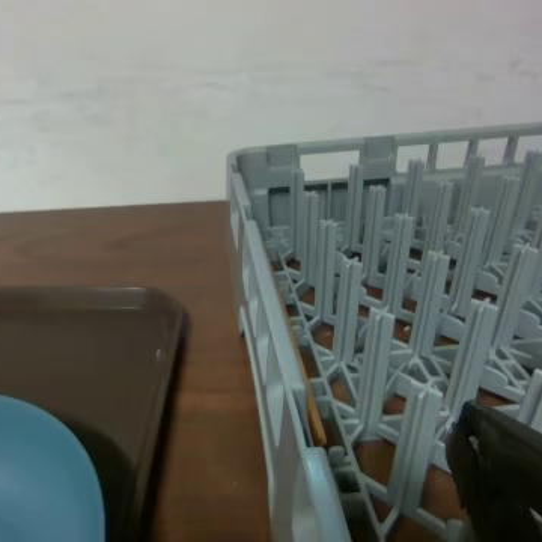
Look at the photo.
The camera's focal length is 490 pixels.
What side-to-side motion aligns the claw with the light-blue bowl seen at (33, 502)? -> 91 mm left.
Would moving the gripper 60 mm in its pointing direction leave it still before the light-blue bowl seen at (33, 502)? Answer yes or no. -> Yes
